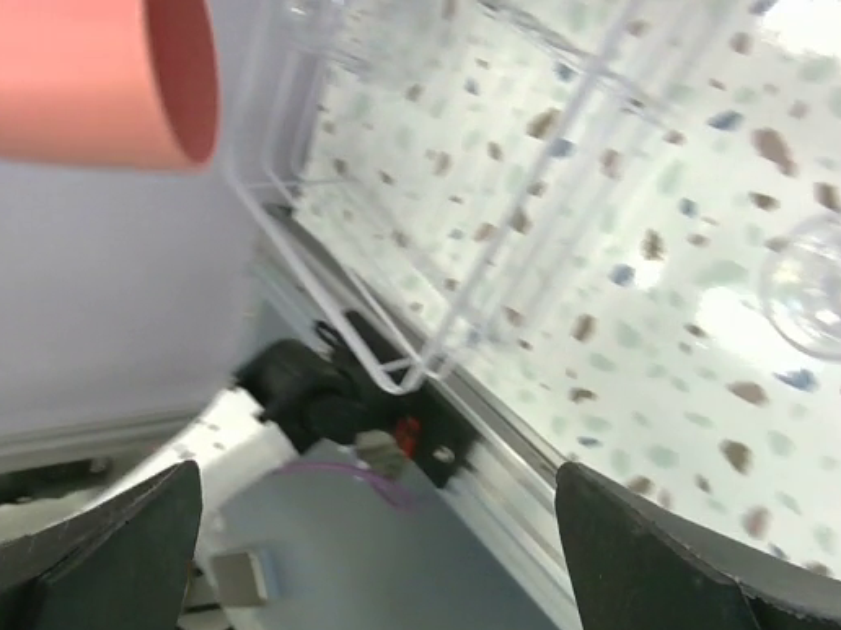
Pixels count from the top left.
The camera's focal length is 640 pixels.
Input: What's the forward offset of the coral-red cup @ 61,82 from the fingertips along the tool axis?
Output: The coral-red cup @ 61,82: 11.1cm.
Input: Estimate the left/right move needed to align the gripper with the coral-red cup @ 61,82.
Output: Probably 9.4cm left.
